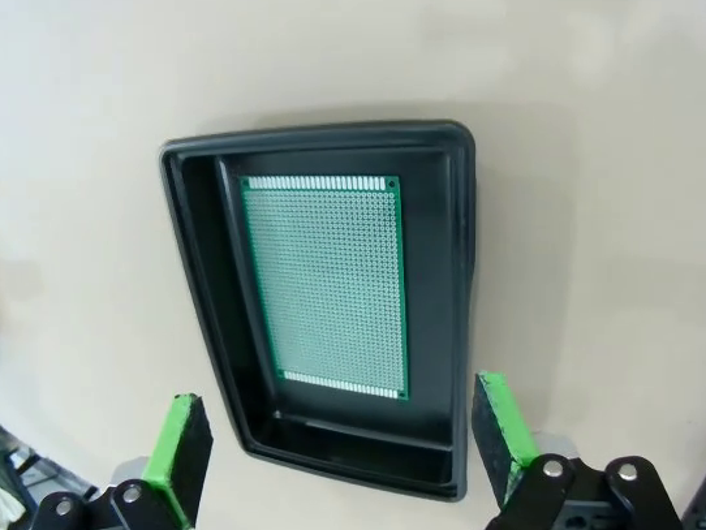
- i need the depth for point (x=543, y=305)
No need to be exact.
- Around 196 millimetres.
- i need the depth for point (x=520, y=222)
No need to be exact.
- Around 185 millimetres.
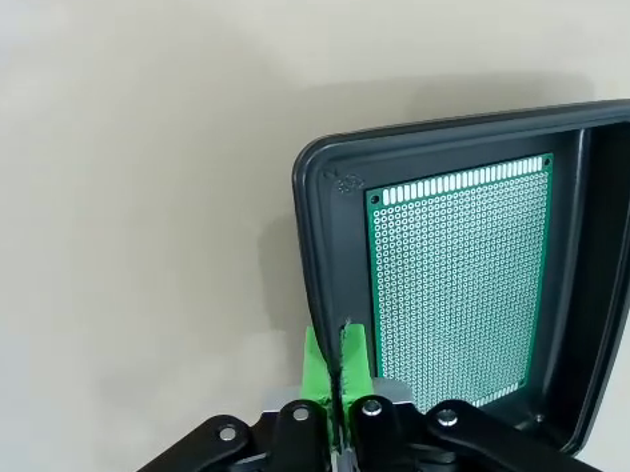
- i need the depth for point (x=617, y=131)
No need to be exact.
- Around 145 millimetres.
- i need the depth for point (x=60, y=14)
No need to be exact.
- Around 119 millimetres.
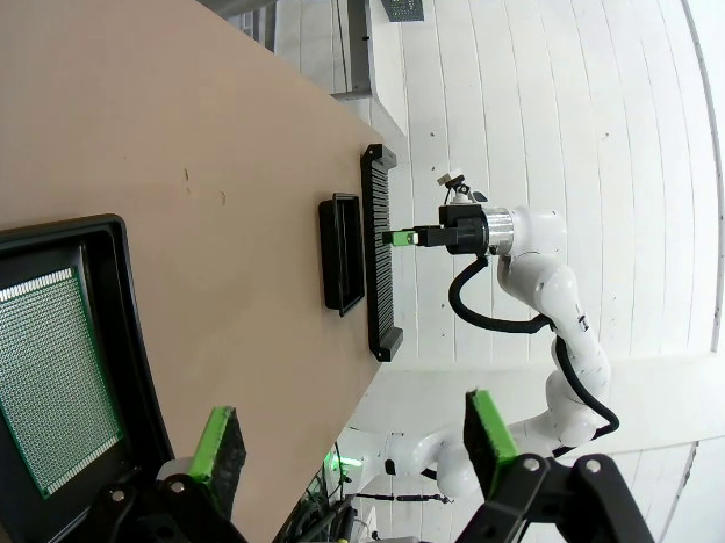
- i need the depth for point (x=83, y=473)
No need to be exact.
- Around 196 millimetres.
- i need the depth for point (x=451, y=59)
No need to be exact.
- Around 1913 millimetres.
